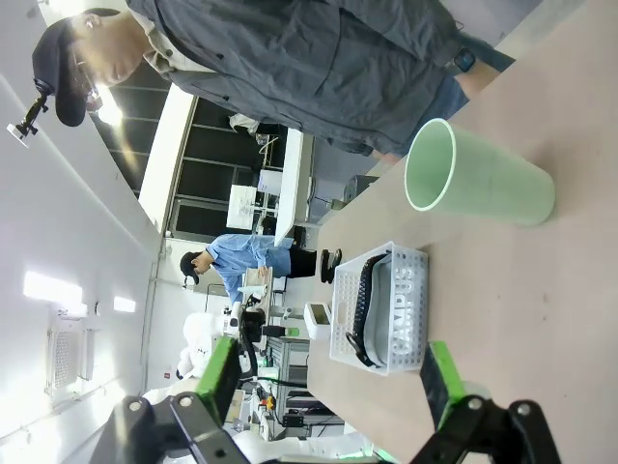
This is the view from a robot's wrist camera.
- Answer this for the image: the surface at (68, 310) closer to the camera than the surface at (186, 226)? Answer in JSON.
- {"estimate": true}
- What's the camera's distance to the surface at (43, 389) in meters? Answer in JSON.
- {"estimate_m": 2.93}
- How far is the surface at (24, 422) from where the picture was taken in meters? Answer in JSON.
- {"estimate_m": 2.48}
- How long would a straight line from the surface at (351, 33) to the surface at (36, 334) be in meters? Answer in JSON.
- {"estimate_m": 3.96}
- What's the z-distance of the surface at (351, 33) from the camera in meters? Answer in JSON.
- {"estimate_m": 0.51}
